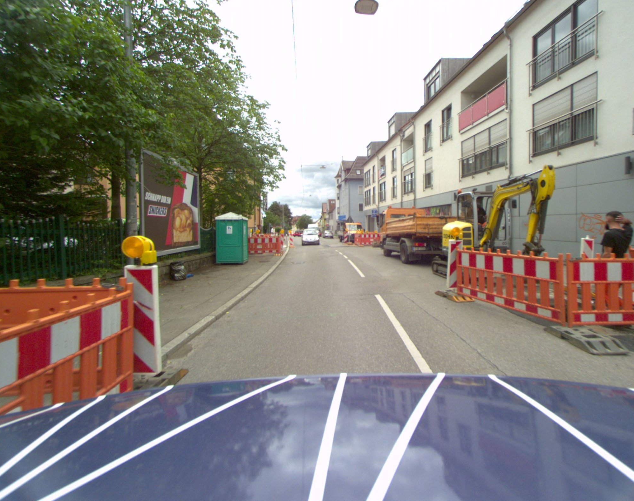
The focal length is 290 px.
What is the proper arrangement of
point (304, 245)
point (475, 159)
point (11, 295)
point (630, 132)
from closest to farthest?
1. point (11, 295)
2. point (630, 132)
3. point (475, 159)
4. point (304, 245)

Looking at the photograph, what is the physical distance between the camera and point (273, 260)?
49.6 feet

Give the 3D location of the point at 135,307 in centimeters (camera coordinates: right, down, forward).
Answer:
(-161, 50, 283)

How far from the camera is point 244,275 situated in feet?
34.0

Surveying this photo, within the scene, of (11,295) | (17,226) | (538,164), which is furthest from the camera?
(538,164)

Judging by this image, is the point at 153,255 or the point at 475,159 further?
the point at 475,159

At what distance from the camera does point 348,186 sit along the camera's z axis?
51.2 meters

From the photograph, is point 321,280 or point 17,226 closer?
point 17,226

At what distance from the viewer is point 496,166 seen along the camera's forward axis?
13187mm

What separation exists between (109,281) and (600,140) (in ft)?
45.7

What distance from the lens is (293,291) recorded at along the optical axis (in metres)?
7.96

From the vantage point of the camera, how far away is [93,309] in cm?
273

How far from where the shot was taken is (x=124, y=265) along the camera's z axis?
6.55m

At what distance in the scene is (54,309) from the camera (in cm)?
270

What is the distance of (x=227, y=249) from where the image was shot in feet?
40.6

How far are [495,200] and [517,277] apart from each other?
9.90ft

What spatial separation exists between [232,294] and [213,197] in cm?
828

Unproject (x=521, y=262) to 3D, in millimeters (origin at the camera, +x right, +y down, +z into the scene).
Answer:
(4209, 244, 5595)

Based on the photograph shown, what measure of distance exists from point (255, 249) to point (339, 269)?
953cm

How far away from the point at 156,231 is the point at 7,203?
10.6ft

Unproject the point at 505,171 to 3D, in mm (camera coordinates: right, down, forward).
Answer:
(8880, -3718, 12548)

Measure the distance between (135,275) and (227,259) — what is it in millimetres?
5367
